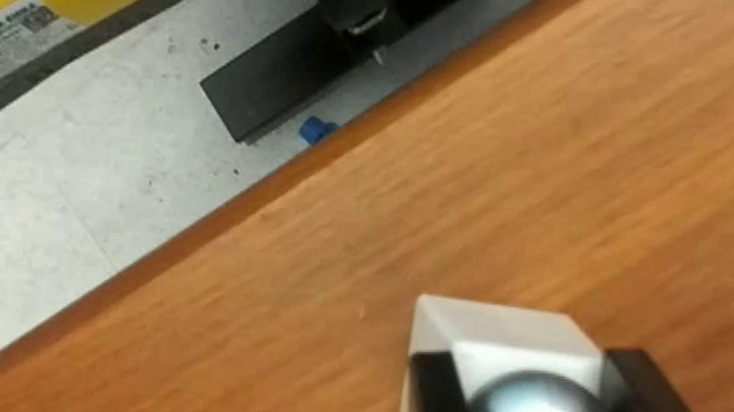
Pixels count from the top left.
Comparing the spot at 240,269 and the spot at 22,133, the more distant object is the spot at 22,133.
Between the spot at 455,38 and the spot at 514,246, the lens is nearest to the spot at 514,246.
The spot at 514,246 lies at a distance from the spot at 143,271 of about 10.0 cm.
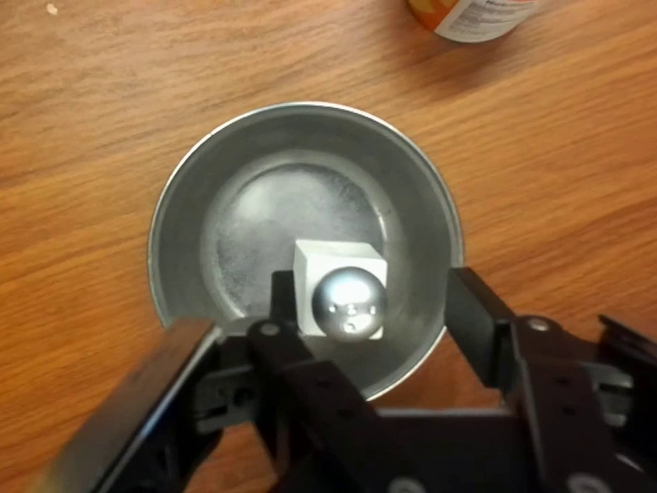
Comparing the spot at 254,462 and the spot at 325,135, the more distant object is the spot at 325,135.
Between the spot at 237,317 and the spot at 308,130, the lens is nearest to the spot at 308,130.
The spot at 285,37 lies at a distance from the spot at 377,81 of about 4.8 cm.
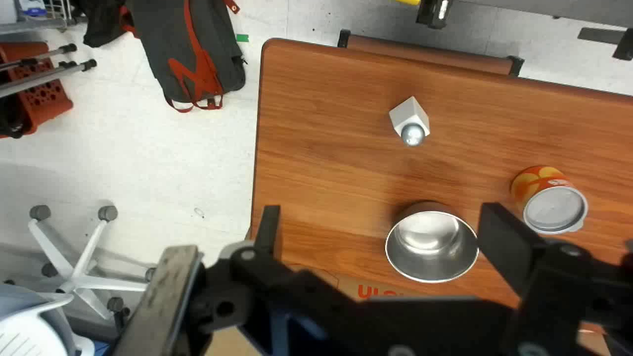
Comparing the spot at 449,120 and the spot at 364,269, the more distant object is the spot at 364,269.
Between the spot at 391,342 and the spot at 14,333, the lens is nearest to the spot at 391,342.
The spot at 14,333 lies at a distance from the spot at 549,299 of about 149.5 cm.
